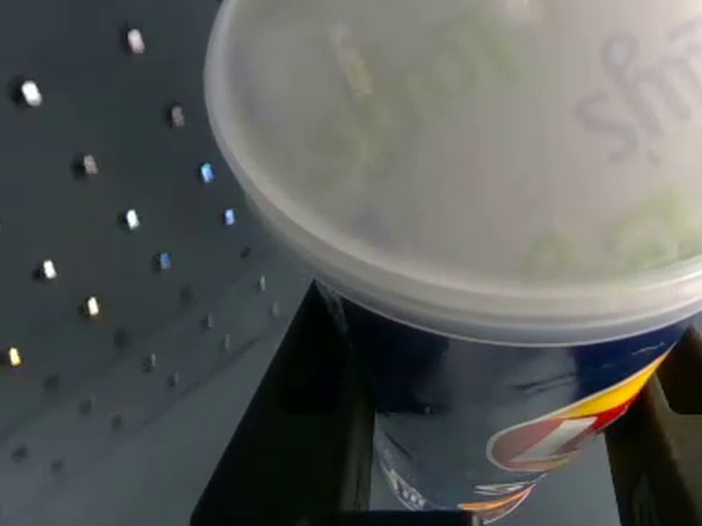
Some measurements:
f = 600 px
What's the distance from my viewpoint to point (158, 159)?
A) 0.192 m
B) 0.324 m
A) 0.192 m
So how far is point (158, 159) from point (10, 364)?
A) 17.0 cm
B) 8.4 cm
B) 8.4 cm
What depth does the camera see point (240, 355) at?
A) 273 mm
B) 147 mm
A) 273 mm
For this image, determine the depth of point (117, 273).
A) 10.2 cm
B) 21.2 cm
B) 21.2 cm
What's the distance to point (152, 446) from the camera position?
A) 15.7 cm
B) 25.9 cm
B) 25.9 cm
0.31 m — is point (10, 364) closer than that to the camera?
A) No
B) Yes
B) Yes
